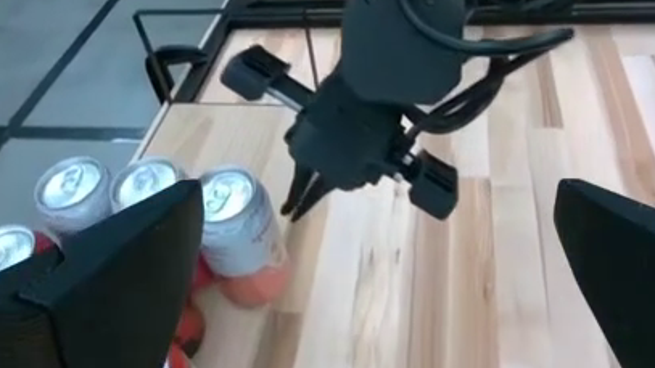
(1) Need to know: does aligning with the silver-topped can located at x=153, y=172 require a leftward move of the jaws? Yes or no?
Solution: Yes.
(2) Report the distance the silver-topped can located at x=153, y=172 lies ahead of the fingertips along the gripper's heading. (Unit: cm)
Solution: Estimated 28.1 cm.
